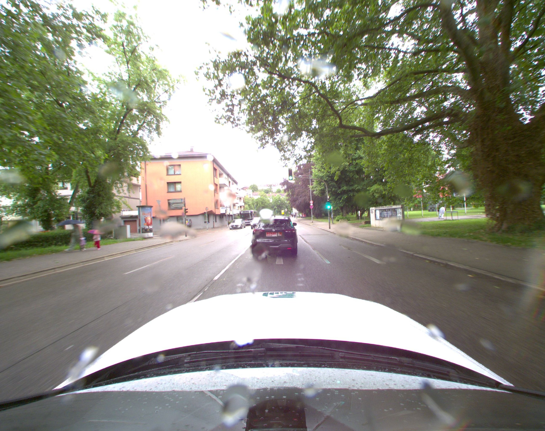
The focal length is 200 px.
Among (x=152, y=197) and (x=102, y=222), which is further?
(x=152, y=197)

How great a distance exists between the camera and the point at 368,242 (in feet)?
36.9

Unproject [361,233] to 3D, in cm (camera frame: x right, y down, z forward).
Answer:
(631, 138, 1514)

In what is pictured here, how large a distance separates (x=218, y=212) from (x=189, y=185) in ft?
23.0

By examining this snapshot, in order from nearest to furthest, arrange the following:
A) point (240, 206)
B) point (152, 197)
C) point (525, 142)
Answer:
point (525, 142)
point (152, 197)
point (240, 206)

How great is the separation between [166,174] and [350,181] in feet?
97.0

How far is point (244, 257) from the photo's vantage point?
775cm

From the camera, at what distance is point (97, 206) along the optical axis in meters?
16.4

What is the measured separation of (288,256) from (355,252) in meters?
2.96

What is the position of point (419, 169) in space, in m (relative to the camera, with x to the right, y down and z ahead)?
(12.30, -3.77, 17.49)

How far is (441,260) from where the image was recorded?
625 centimetres

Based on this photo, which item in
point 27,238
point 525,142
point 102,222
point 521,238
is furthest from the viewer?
point 102,222

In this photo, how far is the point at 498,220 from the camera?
345 inches

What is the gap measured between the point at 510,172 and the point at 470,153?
1.90 metres

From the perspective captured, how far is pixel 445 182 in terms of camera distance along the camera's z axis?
16.2m

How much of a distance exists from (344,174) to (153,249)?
27636 mm

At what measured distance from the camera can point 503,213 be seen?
8.84 meters

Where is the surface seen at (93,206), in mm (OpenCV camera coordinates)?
(-14485, -574, 16132)

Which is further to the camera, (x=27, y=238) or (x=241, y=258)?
(x=27, y=238)

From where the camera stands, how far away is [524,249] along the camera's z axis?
644cm

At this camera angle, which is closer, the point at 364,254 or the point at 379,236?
the point at 364,254

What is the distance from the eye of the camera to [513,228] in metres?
8.48

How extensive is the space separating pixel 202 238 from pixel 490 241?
1757cm
